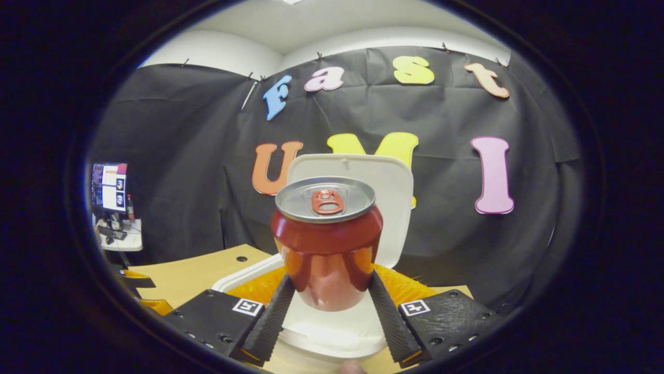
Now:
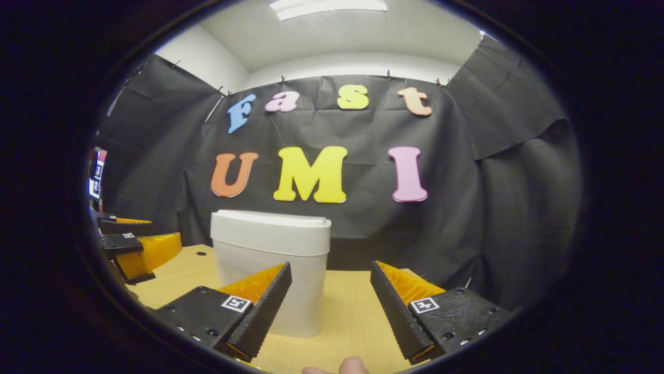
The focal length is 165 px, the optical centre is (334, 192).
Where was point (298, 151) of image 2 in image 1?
[351, 139]
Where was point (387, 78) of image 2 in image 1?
[446, 51]
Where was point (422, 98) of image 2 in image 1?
[494, 77]
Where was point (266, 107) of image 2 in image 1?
[306, 87]
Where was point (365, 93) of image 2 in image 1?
[427, 66]
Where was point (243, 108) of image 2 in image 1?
[279, 91]
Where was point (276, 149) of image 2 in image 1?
[324, 137]
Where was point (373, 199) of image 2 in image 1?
[450, 207]
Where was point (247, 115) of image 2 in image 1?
[285, 98]
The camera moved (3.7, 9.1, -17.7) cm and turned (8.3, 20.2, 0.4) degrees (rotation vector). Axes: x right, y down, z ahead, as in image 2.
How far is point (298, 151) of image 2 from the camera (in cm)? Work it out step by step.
Match in image 1: (351, 139)
Lens distortion: too large to triangulate
Depth by eye ≈ 80.1 cm
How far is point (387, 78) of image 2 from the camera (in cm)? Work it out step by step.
Match in image 1: (446, 51)
Lens distortion: too large to triangulate
Depth by eye ≈ 81.0 cm
